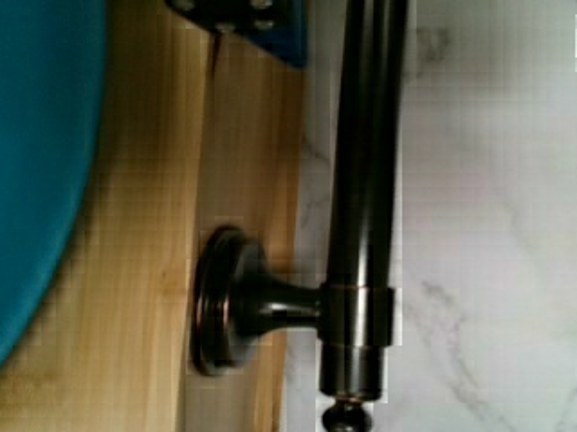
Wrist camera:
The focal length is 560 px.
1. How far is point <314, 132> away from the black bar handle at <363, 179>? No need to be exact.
Estimated: 10 cm.
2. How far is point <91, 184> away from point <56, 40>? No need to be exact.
Estimated: 4 cm.
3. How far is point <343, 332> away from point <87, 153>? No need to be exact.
Estimated: 9 cm.
